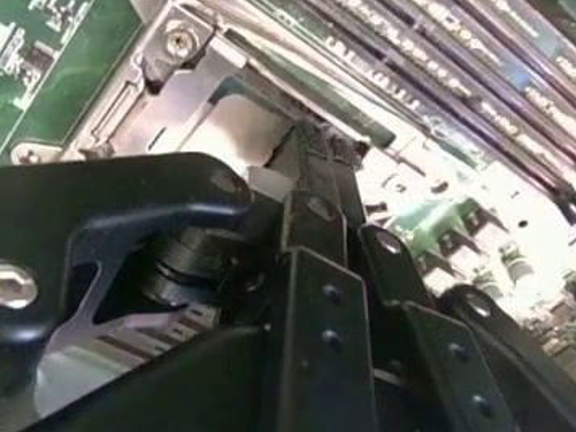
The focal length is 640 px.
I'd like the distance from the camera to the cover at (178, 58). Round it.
14 cm.
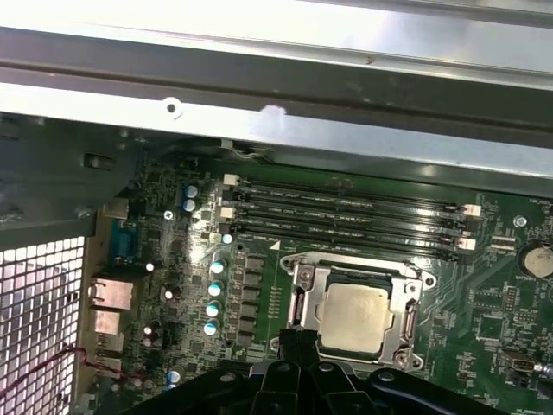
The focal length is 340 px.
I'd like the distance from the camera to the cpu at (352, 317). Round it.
22 cm.
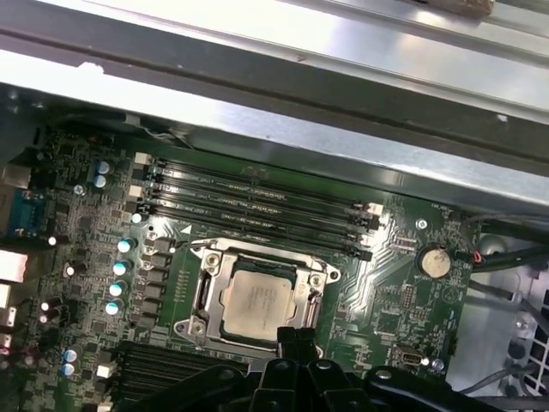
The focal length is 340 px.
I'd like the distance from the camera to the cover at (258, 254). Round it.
23 cm.
